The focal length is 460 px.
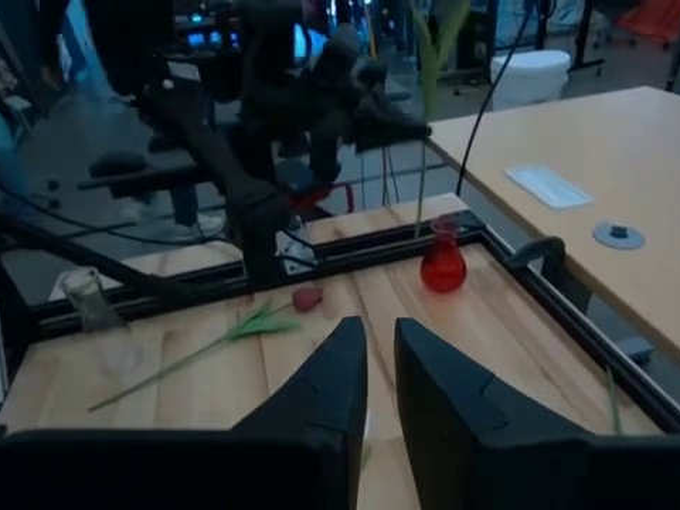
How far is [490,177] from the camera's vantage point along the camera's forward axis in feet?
3.136

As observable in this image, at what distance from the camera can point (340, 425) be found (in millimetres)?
60

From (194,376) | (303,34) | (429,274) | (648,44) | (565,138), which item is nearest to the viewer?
(303,34)

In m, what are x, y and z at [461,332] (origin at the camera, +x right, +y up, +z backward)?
(0.161, -0.103, -0.615)

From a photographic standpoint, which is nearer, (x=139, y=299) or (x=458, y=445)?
(x=458, y=445)

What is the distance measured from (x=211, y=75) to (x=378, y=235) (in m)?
0.386

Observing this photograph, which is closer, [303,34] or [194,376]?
[303,34]

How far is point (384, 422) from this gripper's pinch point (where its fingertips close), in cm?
43.5

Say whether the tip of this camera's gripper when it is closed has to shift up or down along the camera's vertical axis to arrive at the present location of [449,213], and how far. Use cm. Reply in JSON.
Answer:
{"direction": "up", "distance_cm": 9.7}

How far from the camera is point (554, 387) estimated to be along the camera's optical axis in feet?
1.735

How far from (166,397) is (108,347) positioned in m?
0.110

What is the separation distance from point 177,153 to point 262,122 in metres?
0.649

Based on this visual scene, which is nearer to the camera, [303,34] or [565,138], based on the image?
[303,34]

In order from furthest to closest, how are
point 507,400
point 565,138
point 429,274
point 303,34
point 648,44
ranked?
1. point 648,44
2. point 565,138
3. point 429,274
4. point 303,34
5. point 507,400

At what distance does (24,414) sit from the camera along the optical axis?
561 millimetres

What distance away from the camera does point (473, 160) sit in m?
1.038

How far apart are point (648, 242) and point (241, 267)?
0.647 m

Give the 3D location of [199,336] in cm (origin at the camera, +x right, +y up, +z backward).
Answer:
(-20.0, -11.6, -65.2)

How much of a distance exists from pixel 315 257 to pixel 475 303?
0.856 feet

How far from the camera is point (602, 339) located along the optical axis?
562mm

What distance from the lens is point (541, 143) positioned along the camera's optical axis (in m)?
1.079

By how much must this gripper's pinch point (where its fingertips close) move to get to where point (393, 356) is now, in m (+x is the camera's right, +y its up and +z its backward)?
(0.058, -0.110, -0.481)

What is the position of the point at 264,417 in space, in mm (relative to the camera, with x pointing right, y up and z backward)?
(-10, -22, -61)

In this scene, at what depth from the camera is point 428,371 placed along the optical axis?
7.9 centimetres

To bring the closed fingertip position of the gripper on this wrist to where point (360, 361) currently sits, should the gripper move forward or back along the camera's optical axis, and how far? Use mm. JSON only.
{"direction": "back", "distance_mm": 27}

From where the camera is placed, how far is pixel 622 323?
65.7 centimetres

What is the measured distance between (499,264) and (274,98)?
1.453 feet
